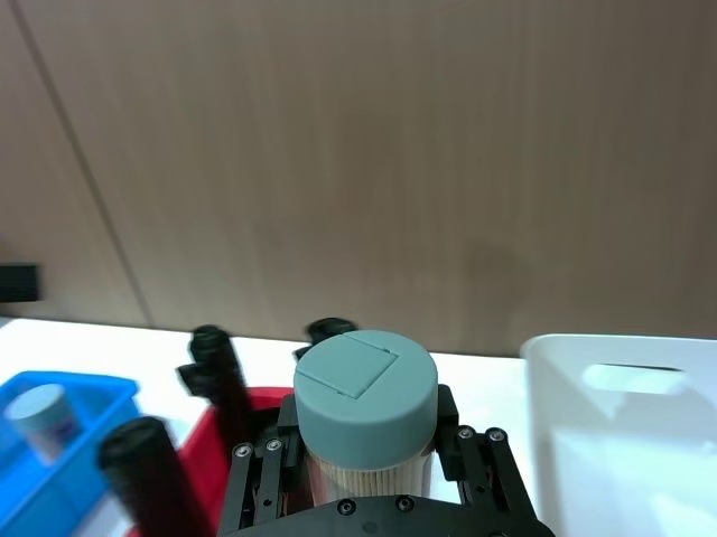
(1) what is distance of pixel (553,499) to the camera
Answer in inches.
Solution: 14.9
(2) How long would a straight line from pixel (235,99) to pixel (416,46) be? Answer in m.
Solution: 0.206
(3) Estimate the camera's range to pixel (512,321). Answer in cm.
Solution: 51.9
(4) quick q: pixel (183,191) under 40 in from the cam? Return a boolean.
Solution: true
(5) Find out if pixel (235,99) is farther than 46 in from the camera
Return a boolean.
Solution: false
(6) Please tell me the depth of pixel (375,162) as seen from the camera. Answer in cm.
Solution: 47.4
